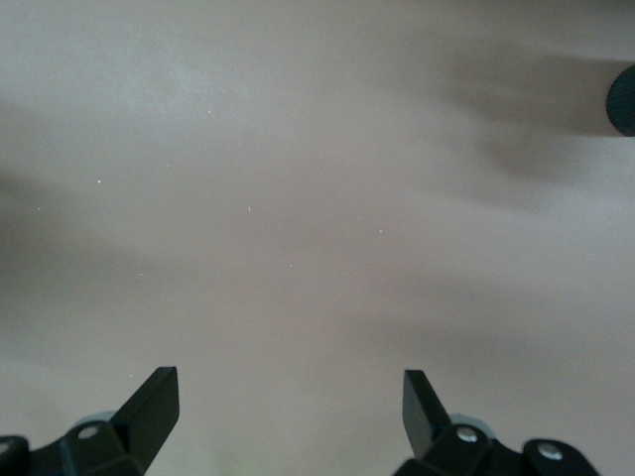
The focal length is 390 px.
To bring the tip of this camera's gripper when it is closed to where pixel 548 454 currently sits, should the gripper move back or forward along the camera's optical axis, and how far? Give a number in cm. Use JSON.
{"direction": "back", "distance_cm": 7.0}

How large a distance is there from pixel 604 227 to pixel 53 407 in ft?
2.93

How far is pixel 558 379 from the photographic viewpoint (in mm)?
586

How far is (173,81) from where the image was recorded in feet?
1.72

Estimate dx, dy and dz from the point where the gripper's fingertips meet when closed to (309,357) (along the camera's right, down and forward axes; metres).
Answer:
(-0.006, 0.122, 0.428)

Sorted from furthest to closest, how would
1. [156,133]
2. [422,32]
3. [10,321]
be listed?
[10,321], [156,133], [422,32]

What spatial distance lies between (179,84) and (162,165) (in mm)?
113

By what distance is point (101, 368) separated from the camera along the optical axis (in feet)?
1.99

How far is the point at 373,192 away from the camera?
1.781ft

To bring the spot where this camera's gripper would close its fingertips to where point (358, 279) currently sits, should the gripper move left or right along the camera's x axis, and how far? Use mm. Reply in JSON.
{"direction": "right", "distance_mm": 68}

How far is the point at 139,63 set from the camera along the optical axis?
1.707 ft

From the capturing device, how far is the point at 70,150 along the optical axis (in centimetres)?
54.4

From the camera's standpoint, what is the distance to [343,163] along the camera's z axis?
537 millimetres

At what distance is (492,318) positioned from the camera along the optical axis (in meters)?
0.57

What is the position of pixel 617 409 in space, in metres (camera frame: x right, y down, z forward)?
(0.462, 0.263, 0.591)

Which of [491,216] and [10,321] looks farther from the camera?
[10,321]

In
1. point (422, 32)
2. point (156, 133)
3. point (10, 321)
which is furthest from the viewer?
point (10, 321)

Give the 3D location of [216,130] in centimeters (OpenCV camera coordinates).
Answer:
(-14.4, -15.2, 53.3)

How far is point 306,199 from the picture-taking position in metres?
0.55

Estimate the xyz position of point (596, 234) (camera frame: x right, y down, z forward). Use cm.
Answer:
(39.6, -0.7, 54.4)

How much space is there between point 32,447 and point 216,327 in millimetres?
389

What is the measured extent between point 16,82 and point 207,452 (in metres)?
0.63

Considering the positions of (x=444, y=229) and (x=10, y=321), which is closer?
(x=444, y=229)

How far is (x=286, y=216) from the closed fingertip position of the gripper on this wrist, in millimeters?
402

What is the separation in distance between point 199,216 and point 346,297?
0.805 ft

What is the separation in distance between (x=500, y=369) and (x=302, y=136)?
46.0cm
